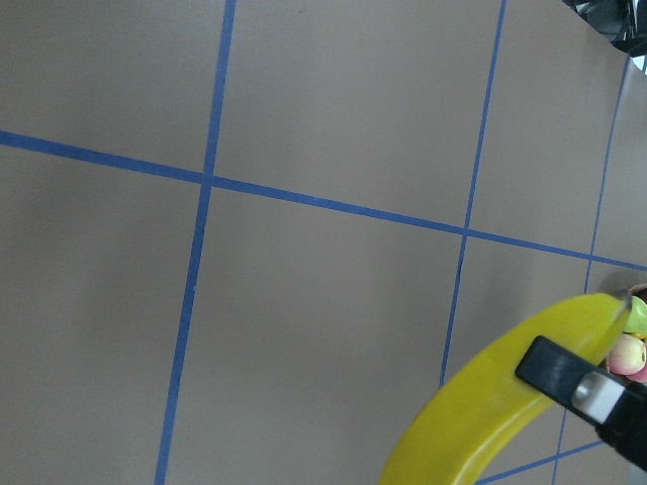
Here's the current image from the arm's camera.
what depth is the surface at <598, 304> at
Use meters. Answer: Roughly 0.215 meters.
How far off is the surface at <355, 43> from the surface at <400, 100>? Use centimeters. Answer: Roughly 9.0 centimeters.
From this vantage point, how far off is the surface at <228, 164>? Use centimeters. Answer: Roughly 44.9 centimeters.
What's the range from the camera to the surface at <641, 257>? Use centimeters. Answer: Roughly 105.7 centimeters.
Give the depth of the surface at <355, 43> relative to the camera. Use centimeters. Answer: Roughly 52.1 centimeters.
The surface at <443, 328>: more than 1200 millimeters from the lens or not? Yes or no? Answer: No.
